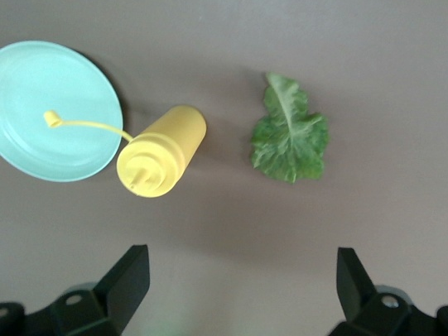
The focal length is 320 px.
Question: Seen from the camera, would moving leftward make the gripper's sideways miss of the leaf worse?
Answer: yes

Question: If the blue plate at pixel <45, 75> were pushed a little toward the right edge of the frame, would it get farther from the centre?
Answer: no

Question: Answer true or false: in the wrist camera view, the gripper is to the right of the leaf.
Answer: false

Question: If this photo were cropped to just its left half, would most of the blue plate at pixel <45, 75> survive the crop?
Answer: yes

